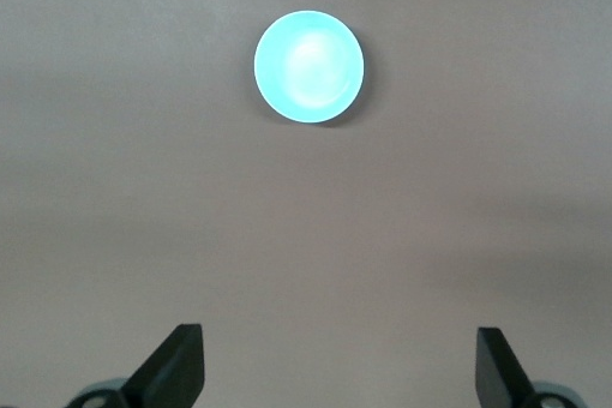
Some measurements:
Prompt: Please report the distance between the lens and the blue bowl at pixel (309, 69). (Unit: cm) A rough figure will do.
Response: 54 cm

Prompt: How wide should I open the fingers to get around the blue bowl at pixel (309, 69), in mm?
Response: 121 mm

